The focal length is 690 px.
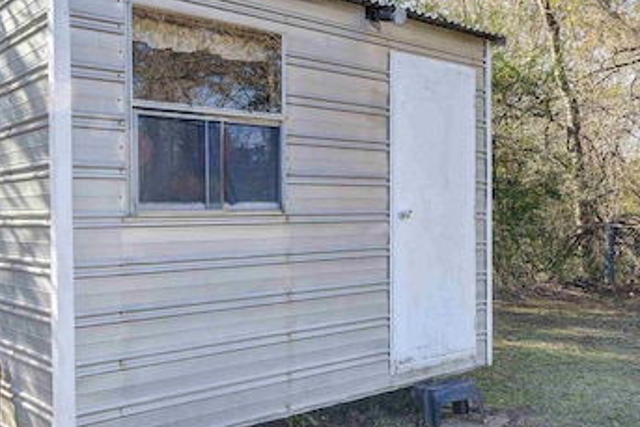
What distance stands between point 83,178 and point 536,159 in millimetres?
8077

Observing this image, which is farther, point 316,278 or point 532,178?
point 532,178

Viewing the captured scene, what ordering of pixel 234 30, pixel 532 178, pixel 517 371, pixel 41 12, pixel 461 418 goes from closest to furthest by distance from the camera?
pixel 41 12 → pixel 234 30 → pixel 461 418 → pixel 517 371 → pixel 532 178

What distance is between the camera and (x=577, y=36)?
33.9 ft

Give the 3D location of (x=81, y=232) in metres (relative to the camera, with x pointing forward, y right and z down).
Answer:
(3.07, -1.10, 0.09)

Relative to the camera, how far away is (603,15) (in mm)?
9714

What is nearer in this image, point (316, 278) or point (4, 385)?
point (4, 385)

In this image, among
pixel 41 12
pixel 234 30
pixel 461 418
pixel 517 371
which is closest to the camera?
pixel 41 12

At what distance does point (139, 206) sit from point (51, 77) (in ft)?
2.37

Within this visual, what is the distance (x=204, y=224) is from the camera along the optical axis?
3.55 meters

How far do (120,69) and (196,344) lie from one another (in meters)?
1.43

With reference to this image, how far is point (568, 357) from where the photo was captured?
21.6 ft

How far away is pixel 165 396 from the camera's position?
3377 millimetres

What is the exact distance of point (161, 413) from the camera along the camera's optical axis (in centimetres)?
336

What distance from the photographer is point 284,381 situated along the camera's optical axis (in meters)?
3.93

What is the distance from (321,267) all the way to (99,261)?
1452mm

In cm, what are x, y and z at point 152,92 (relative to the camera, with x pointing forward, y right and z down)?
(335, -83, -60)

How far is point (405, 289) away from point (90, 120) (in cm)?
246

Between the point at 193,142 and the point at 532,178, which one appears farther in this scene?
the point at 532,178

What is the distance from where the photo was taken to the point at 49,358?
308cm

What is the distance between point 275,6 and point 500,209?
692 cm

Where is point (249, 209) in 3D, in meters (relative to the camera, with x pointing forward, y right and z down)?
(3.77, -0.40, -0.02)

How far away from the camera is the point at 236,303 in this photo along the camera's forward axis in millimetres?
3704
